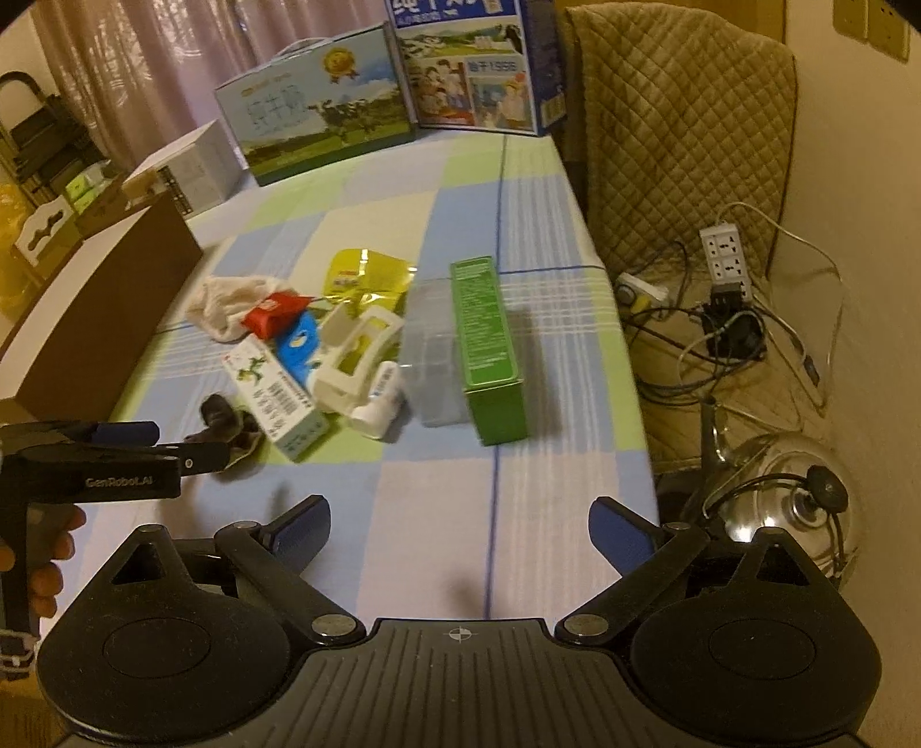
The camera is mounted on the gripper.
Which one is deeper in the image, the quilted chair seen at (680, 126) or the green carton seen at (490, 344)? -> The quilted chair is further.
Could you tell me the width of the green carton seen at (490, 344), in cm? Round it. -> It's about 3 cm across.
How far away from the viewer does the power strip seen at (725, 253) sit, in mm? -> Depth: 638 mm.
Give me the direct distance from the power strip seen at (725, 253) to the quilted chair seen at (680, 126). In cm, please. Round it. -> That's roughly 24 cm.
